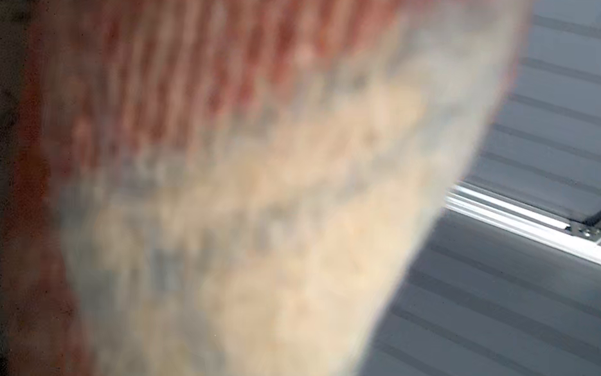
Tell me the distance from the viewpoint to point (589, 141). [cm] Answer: I'd say 79.0 cm.
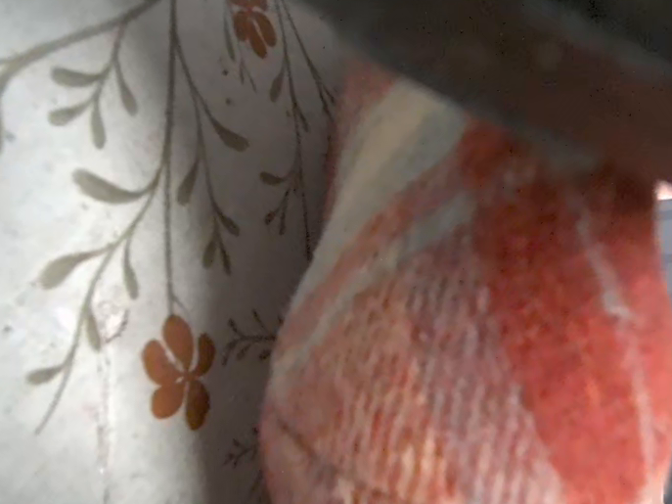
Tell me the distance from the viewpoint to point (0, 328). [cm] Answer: I'd say 10.0 cm.
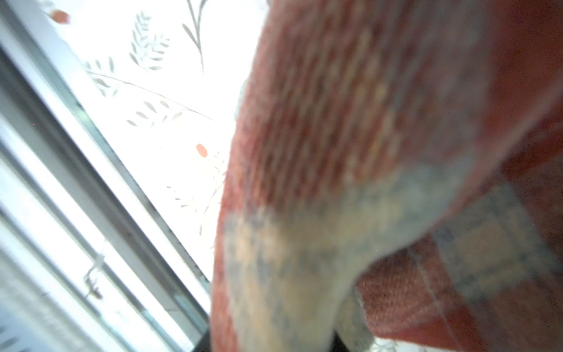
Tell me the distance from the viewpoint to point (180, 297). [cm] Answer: I'd say 15.3 cm.
